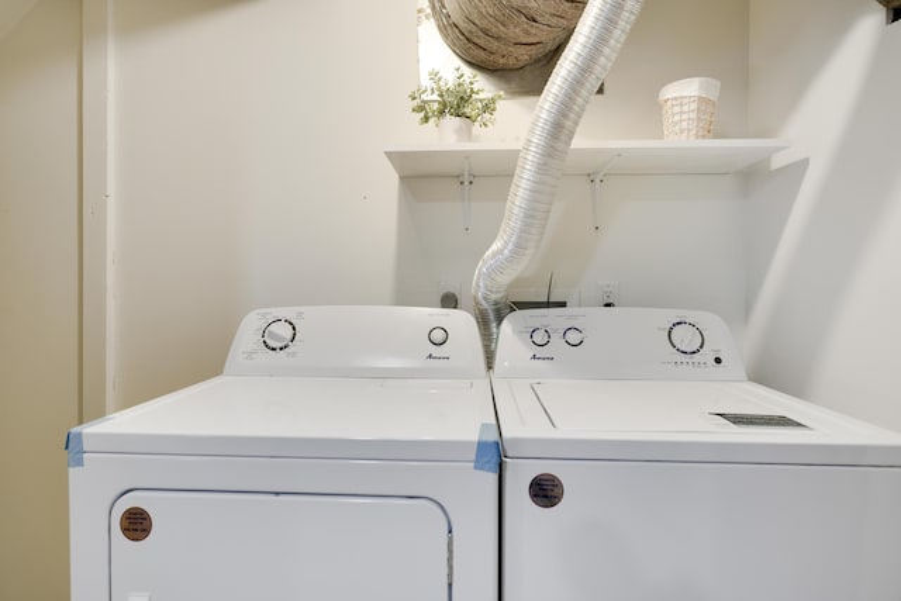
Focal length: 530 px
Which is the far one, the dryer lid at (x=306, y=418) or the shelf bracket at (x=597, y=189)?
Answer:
It would be the shelf bracket.
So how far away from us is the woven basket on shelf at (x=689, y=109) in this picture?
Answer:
That's 1.43 m.
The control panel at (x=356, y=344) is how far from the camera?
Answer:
Roughly 1.37 m from the viewpoint.
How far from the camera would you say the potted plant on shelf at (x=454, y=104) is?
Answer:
About 1.50 m.
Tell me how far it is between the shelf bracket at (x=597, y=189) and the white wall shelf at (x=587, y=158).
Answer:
Around 0.17 m, point to point.
